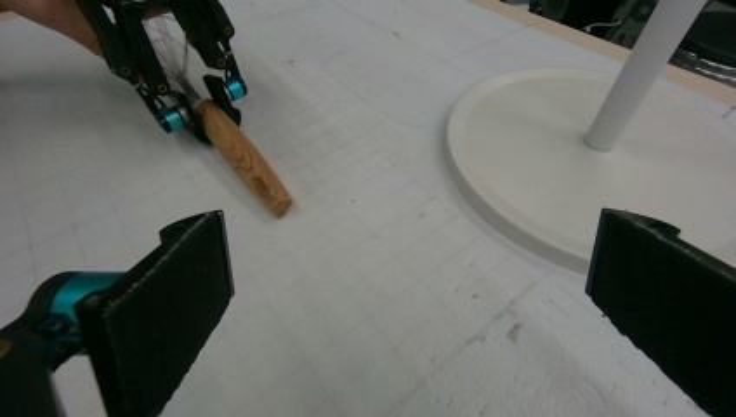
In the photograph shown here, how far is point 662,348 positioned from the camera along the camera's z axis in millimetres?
72

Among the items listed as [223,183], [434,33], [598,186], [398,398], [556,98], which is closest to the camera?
[398,398]

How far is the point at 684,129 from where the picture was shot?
0.262 meters

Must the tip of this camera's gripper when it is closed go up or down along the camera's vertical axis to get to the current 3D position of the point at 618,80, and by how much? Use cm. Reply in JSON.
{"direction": "up", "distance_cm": 8.3}

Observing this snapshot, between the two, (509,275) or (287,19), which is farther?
(287,19)

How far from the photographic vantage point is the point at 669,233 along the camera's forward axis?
0.073 m

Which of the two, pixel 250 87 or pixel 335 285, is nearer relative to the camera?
pixel 335 285

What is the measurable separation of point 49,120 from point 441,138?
12.46 inches

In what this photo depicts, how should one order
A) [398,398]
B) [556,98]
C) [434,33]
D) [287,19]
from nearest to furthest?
[398,398] < [556,98] < [434,33] < [287,19]

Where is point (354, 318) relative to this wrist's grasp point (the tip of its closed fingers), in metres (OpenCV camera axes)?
(-0.015, 0.048, 0.075)

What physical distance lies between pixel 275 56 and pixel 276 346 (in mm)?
295

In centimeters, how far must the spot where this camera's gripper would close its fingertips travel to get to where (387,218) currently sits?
11.8

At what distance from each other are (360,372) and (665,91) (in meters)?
0.314

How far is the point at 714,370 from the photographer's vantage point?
0.209ft

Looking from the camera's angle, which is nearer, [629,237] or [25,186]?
[629,237]

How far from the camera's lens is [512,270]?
0.204 meters

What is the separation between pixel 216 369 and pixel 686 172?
292mm

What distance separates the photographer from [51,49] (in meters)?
0.390

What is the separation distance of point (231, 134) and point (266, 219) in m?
0.070

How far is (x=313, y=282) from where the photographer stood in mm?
201

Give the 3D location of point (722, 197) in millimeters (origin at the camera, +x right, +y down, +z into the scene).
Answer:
(207, -6, 219)

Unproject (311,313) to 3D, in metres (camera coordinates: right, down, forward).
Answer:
(-0.028, 0.053, 0.190)

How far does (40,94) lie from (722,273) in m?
0.455

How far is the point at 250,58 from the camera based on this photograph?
370mm

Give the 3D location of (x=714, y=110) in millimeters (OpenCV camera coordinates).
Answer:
(276, -78, 298)

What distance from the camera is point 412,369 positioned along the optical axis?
17.0 cm

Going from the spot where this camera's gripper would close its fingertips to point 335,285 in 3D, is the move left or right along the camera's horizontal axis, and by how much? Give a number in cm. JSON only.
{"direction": "left", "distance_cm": 2.5}
